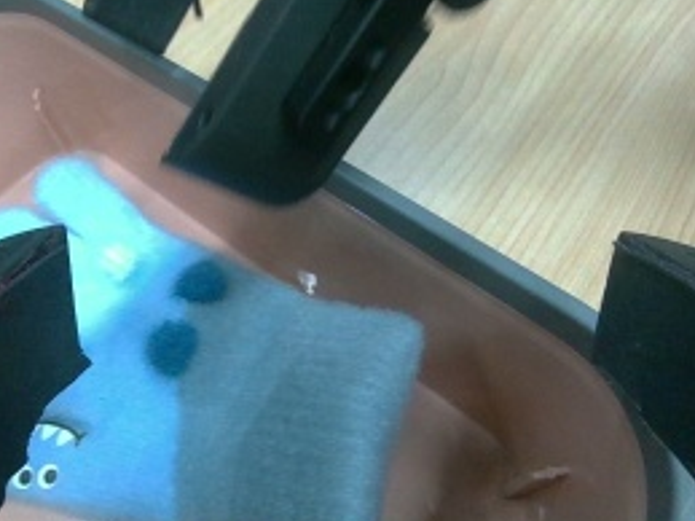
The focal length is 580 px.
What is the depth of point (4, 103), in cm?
24.2
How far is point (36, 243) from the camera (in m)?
0.078
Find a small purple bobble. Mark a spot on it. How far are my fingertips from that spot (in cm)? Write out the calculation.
Where the fingertips would meet: at (334, 270), depth ≈ 11.2 cm
Small purple bobble: at (173, 339), depth ≈ 14.4 cm
Forward = object depth - fingertip depth = 14.4 - 11.2 = 3.2 cm
Right of the fingertips ≈ -3.7 cm
Down from the fingertips ≈ 1.9 cm
Total distance = sqrt(forward^2 + right^2 + down^2) = sqrt(3.2^2 + (-3.7)^2 + 1.9^2) = 5.2 cm
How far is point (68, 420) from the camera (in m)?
0.140
